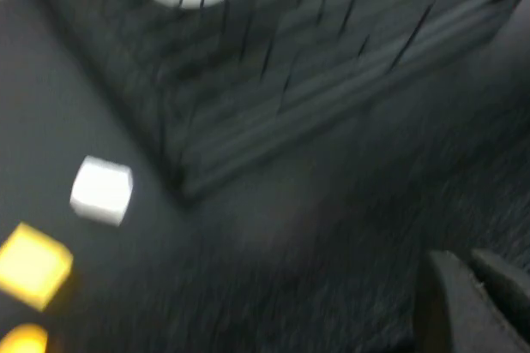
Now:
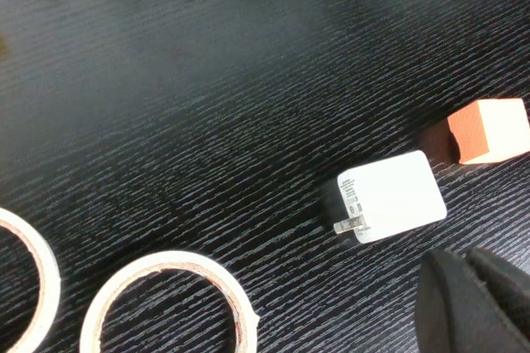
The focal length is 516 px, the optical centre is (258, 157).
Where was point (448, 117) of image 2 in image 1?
hidden
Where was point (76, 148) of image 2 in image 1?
out of view
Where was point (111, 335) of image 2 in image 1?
out of view
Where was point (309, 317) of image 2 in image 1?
out of view
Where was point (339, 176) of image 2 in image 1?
out of view
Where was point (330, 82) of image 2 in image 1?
[363, 271]
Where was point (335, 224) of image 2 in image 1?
out of view
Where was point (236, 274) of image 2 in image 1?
out of view
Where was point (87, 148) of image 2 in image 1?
out of view
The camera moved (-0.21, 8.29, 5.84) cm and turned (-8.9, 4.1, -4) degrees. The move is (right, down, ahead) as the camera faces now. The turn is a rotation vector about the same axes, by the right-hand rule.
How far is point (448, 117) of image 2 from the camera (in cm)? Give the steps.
In image 1: hidden, so can't triangulate
Depth ≈ 37.6 cm
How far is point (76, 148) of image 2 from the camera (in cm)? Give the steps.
In image 1: out of view, so can't triangulate
Depth ≈ 31.9 cm
